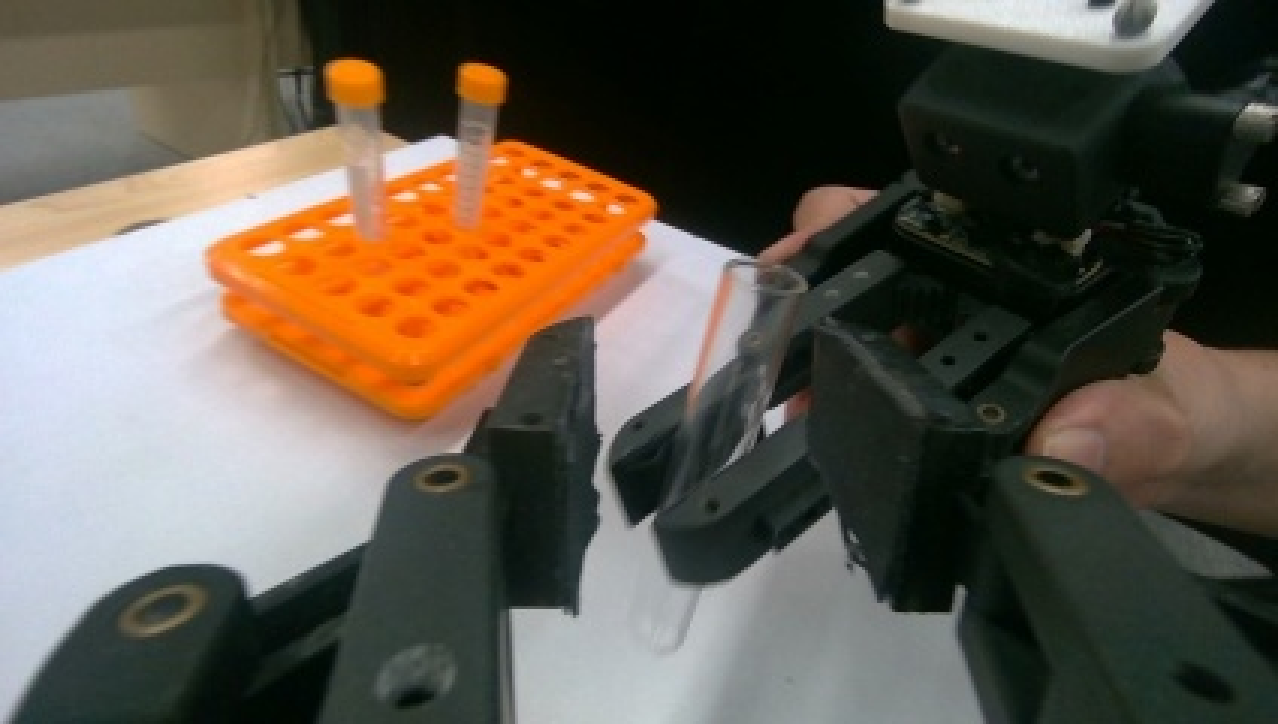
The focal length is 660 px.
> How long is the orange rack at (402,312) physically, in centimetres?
About 23.5 centimetres.
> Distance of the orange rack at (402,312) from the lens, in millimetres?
Approximately 282 millimetres.
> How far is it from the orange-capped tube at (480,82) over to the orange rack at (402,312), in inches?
Best guess: 4.4 inches.
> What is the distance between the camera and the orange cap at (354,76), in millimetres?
Around 267 millimetres.
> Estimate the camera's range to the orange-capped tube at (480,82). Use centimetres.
30.1 centimetres, roughly.
